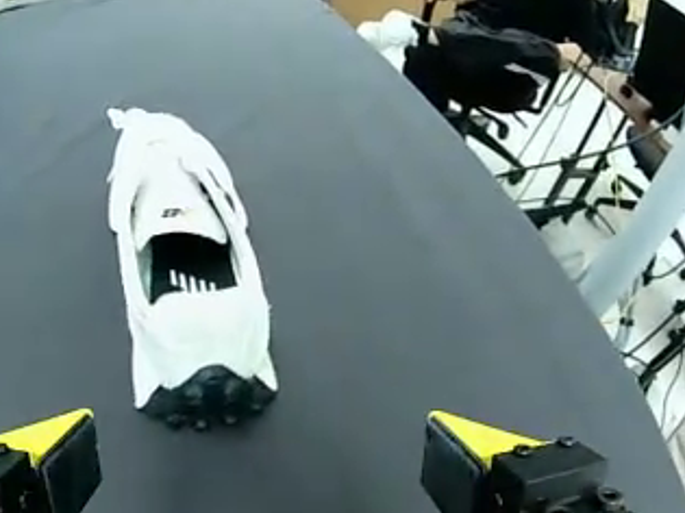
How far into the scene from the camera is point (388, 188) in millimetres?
466

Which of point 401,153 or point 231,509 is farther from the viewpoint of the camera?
point 401,153

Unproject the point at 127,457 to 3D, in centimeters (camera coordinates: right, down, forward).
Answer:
(-12.9, 12.7, 24.3)

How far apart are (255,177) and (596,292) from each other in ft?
2.495

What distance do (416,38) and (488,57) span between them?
235 mm

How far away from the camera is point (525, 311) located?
1.288 ft

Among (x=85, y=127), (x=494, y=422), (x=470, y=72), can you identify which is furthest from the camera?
(x=470, y=72)

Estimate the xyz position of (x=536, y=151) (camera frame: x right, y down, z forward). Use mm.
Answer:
(906, -470, 1952)

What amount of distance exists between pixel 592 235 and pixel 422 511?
1.876m

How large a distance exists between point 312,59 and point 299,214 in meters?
0.345

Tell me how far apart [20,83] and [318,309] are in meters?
0.530

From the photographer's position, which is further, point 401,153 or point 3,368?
point 401,153

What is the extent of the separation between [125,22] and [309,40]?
33.0 centimetres

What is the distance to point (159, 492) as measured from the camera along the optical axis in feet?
0.771

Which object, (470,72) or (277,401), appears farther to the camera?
(470,72)

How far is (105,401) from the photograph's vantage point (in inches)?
10.37

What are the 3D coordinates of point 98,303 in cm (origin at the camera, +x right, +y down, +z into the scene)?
(-18.1, 3.7, 30.9)

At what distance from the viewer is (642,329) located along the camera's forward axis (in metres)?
1.475

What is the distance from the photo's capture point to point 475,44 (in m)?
1.239

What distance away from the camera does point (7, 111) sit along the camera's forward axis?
0.445 meters

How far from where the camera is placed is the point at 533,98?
1.528m

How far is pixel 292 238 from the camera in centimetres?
39.3

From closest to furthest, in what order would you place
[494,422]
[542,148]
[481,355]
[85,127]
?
[494,422] < [481,355] < [85,127] < [542,148]
